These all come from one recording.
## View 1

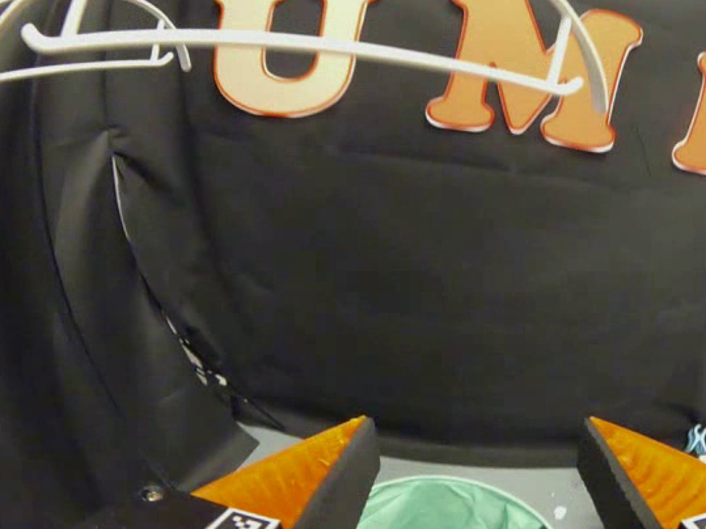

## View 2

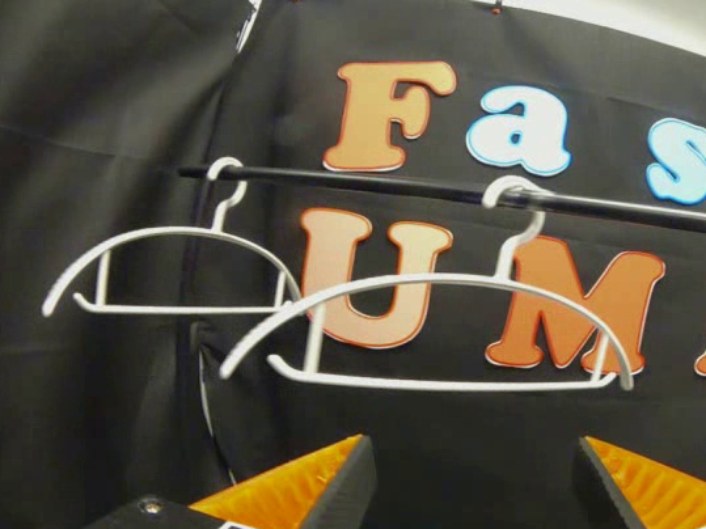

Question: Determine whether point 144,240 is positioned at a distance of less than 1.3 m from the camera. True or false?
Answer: True.

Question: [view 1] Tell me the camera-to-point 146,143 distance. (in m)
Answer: Around 0.757 m.

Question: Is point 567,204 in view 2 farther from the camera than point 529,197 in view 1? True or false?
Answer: False.

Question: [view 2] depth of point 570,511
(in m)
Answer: Around 0.759 m.

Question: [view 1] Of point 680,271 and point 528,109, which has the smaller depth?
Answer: Point 528,109.

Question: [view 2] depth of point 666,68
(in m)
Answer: Around 0.732 m.

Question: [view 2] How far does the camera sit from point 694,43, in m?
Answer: Around 0.744 m.

